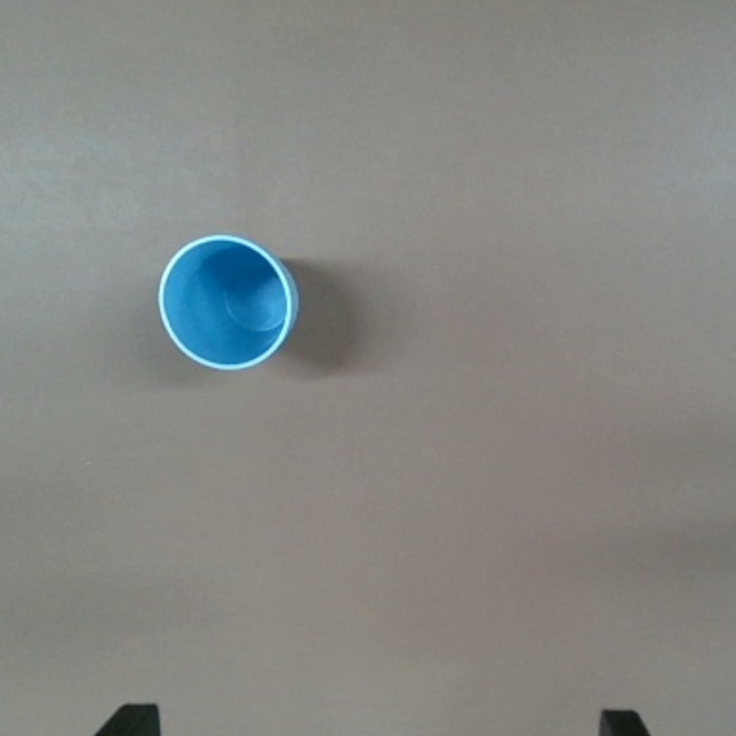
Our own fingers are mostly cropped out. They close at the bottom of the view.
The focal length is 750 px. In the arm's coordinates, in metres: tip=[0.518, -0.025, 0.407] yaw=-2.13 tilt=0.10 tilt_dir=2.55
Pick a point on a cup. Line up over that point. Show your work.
Cup: pixel (228, 297)
Spot straight below the gripper: (418, 419)
Offset right in the picture ≈ -0.136 m
Offset up in the picture ≈ 0.092 m
Picture right, in the arm's axes = (cos(yaw), sin(yaw)) = (cos(-2.13), sin(-2.13)) = (-0.531, -0.848)
Picture up, in the arm's axes = (-sin(yaw), cos(yaw)) = (0.848, -0.531)
Move = offset right · picture right + offset up · picture up = -0.136 · (-0.531, -0.848) + 0.092 · (0.848, -0.531) = (0.150, 0.066) m
Target = tip + move = (0.518, -0.025) + (0.150, 0.066) = (0.668, 0.041) m
Length of the move = √(0.150² + 0.066²) = 0.164 m
Lined up already (within 0.02 m)? 0.164 ≥ 0.02, so no
